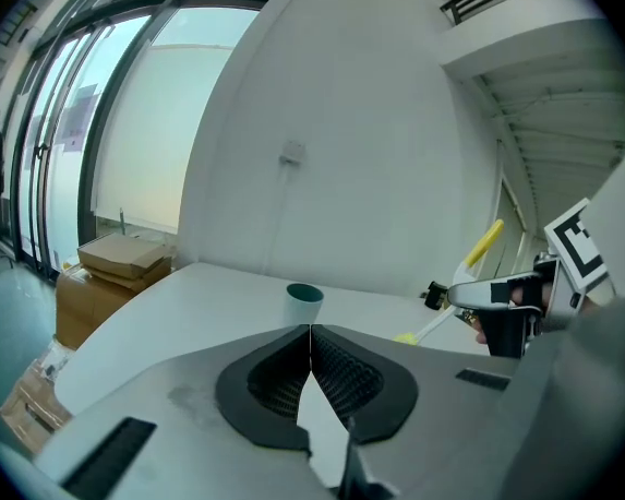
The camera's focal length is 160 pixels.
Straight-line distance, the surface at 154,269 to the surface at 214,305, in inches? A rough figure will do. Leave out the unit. 10
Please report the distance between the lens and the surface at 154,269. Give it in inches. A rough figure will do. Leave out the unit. 15
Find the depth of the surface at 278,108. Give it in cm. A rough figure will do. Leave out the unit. 49
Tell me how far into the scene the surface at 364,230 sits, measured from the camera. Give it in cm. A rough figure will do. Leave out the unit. 71
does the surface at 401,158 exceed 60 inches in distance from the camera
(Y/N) N.
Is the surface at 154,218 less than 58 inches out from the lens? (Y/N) Y.
